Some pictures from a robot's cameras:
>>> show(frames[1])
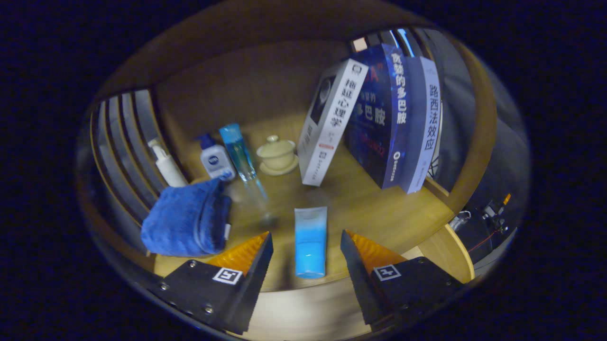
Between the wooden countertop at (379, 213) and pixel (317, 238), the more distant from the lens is the wooden countertop at (379, 213).
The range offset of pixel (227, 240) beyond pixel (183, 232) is 2 inches.
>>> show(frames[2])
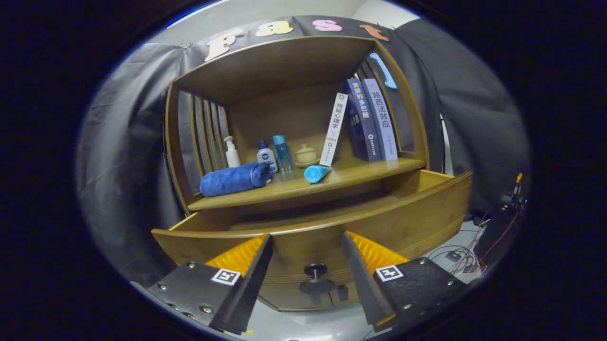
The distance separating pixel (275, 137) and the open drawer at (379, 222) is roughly 17 inches.
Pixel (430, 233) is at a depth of 6 inches.
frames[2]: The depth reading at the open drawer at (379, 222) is 6 inches.
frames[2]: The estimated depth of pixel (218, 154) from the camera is 18 inches.
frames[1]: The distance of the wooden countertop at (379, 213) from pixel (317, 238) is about 4 inches.
